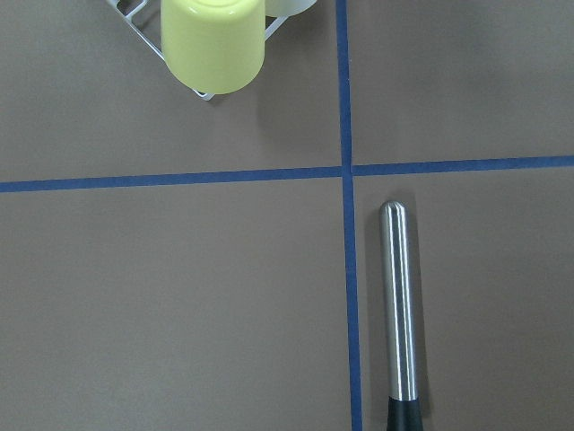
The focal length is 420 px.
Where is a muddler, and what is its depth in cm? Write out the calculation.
Position in the image: (399, 306)
Edges: (385, 316), (414, 315)
Size in the image = √((414 - 385)² + (316 - 315)²) = 29 px
True size ≈ 2.5 cm
Depth = focal length · true size / size in the image = 420 · 2.5 / 29 = 36.2 cm
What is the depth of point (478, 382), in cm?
37.6
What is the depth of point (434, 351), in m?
0.378
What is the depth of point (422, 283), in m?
0.378
